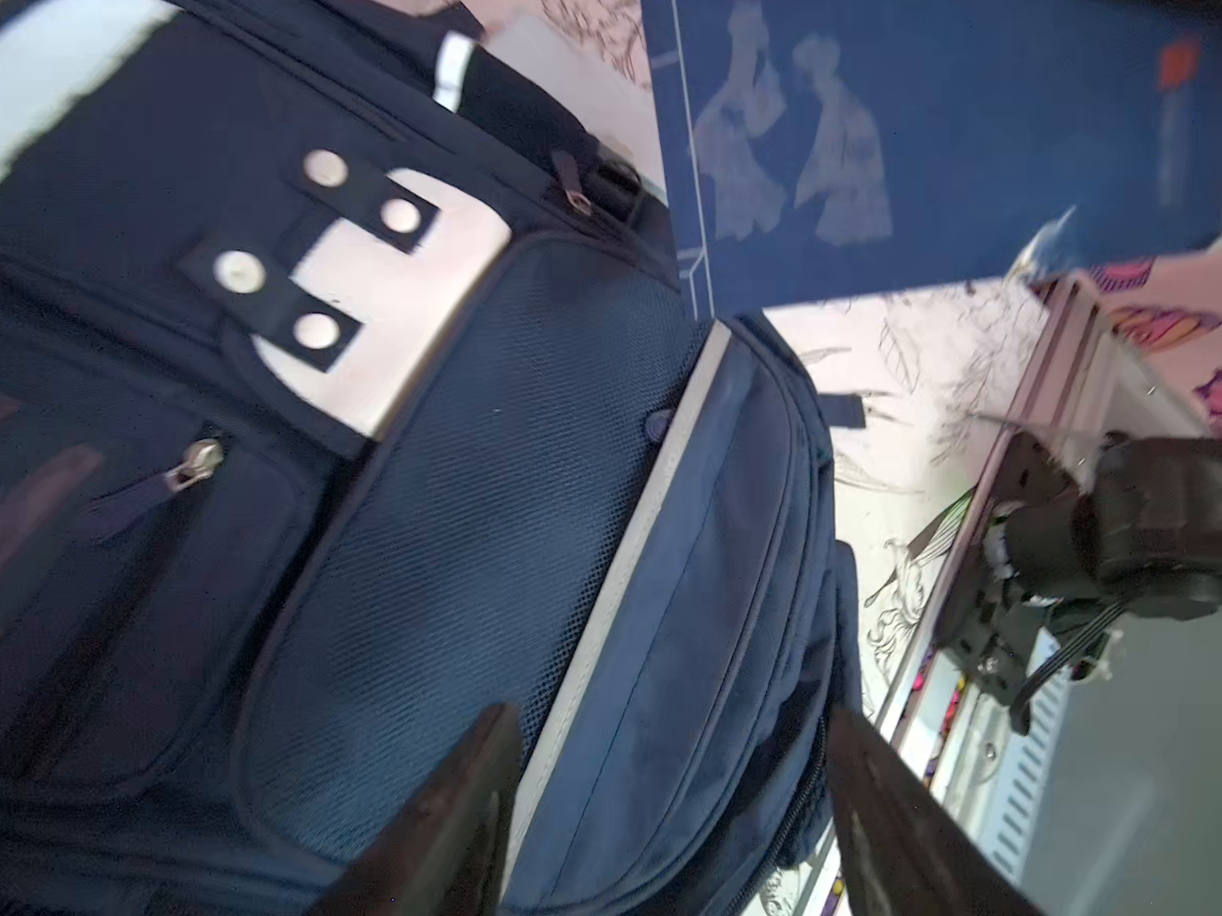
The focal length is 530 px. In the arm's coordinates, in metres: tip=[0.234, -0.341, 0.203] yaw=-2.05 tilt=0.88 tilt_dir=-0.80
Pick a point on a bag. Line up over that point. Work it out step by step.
Bag: at (376, 469)
Spot straight below the gripper: (555, 692)
Gap right in the picture ≈ -0.073 m
Gap up in the picture ≈ 0.075 m
Picture right, in the arm's axes = (cos(yaw), sin(yaw)) = (cos(-2.05), sin(-2.05)) = (-0.461, -0.887)
Picture up, in the arm's axes = (-sin(yaw), cos(yaw)) = (0.887, -0.461)
Move = gap right × picture right + gap up × picture up = -0.073 × (-0.461, -0.887) + 0.075 × (0.887, -0.461) = (0.100, 0.030) m
New position = tip + move = (0.234, -0.341) + (0.100, 0.030) = (0.334, -0.311) m
Distance to move = √(0.100² + 0.030²) = 0.104 m
Lined up before the move (within 0.02 m)? 0.104 ≥ 0.02, so no
